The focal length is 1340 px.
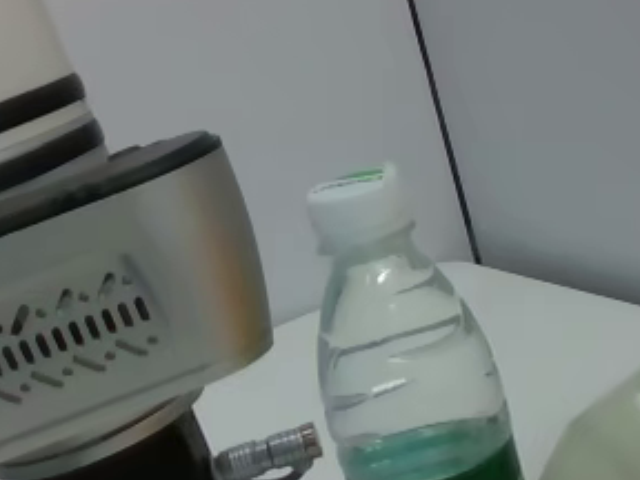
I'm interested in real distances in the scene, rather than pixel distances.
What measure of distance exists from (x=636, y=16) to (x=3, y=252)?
53.0cm

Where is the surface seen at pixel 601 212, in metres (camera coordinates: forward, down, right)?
(0.805, -0.016, 0.168)

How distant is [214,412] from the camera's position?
0.793m

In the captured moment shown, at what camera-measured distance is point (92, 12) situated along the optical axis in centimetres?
84.7

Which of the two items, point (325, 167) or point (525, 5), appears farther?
point (325, 167)

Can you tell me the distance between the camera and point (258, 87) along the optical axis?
2.932ft

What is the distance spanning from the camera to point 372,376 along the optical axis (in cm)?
43.0

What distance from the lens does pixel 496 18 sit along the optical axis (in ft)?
2.744

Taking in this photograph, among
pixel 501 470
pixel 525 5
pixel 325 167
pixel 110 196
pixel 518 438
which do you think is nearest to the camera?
pixel 110 196

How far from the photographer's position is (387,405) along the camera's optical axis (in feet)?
1.410

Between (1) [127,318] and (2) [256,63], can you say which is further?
(2) [256,63]

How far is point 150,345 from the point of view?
0.811ft

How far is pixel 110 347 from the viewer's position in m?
0.247

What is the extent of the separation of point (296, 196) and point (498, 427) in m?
0.490

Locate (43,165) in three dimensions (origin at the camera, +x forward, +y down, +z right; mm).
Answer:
(258, -14, -53)

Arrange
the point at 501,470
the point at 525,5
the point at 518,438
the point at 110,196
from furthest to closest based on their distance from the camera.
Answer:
1. the point at 525,5
2. the point at 518,438
3. the point at 501,470
4. the point at 110,196

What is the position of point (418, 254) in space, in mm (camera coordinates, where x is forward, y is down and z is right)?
(441, 5, 32)

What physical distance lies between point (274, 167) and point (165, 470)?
25.08 inches

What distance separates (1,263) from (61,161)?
2.7 cm

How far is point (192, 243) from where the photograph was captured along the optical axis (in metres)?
0.244

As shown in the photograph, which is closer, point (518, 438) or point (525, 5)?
point (518, 438)

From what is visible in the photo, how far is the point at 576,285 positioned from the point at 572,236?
0.037 meters

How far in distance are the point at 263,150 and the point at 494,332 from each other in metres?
0.211
